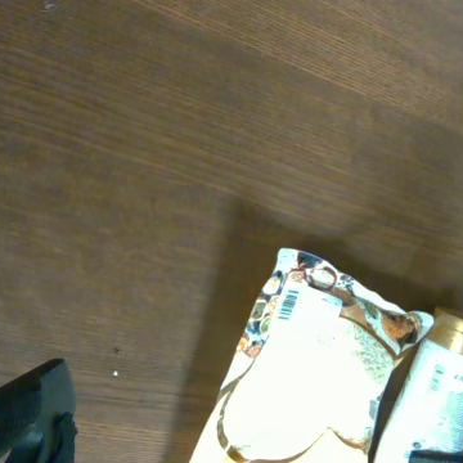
If you covered the left half of this photo with your hand, would most of the bottle at (431, 416) still be visible? yes
If the packet at (328, 336) stays put and the bottle at (431, 416) is nudged sideways toward it, is the bottle at (431, 416) nudged right or left? left
Treating the picture as a map oriented with north at the top, which is further south: the bottle at (431, 416) or the packet at (328, 336)? the bottle
